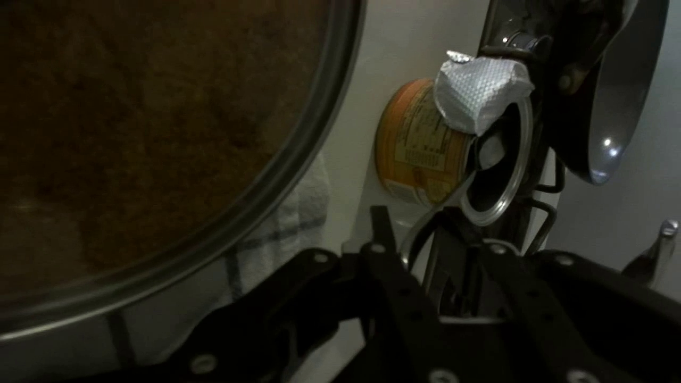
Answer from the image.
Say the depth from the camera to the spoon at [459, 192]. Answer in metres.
around 0.202 m
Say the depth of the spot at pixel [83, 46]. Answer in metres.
around 0.085 m
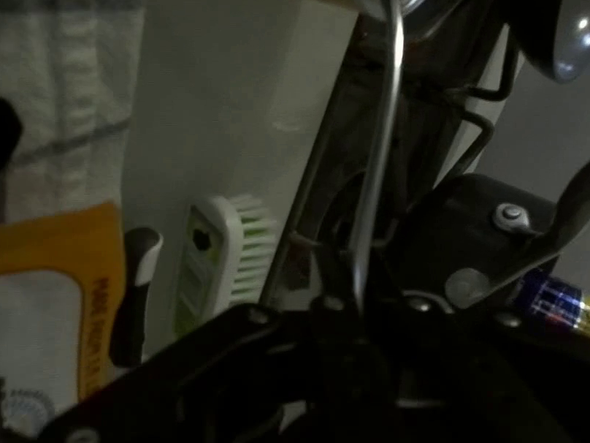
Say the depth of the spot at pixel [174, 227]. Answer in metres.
around 0.244 m
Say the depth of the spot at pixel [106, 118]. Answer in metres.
around 0.143 m
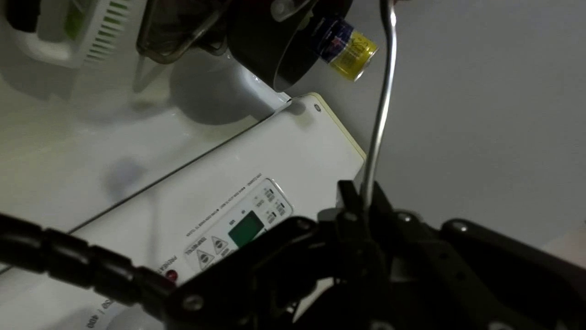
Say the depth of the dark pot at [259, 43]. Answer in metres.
around 0.361 m
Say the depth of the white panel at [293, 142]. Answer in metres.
around 0.463 m
